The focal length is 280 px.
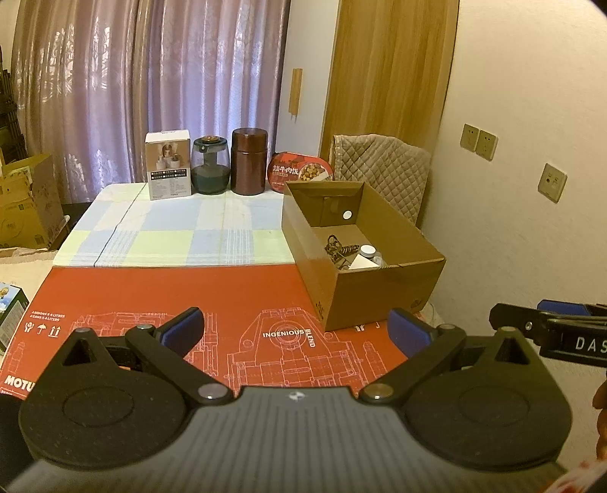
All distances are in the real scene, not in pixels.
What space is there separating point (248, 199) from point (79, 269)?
51.4 centimetres

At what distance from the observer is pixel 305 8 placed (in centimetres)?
97.2

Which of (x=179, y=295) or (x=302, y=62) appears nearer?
(x=179, y=295)

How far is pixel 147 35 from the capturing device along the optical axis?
109.5 centimetres

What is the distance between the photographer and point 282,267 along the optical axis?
59.6 cm

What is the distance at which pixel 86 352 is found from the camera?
7.2 cm

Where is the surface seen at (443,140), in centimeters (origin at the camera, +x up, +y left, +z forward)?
(41.2, -59.3, 98.8)

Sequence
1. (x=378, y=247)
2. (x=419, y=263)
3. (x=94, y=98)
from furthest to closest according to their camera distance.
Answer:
(x=94, y=98) → (x=378, y=247) → (x=419, y=263)

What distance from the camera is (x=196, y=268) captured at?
1.837 feet

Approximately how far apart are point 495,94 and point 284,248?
871mm

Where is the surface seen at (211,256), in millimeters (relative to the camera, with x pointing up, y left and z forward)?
(-32, 182, 595)

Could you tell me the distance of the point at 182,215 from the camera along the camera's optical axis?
722mm

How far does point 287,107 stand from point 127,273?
3.844 feet

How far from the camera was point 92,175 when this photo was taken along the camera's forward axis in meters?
1.476

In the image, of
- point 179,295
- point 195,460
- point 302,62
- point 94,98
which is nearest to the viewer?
point 195,460

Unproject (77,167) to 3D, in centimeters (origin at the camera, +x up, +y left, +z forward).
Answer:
(48.9, 143.5, 140.4)

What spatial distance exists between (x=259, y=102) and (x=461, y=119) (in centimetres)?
115.1

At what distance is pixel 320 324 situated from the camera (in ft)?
1.549

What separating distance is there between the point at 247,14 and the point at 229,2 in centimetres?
13.6

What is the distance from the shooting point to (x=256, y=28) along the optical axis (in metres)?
1.280

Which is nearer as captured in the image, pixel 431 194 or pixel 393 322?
pixel 393 322

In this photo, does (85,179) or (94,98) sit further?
(85,179)

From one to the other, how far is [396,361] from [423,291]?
13.8 cm
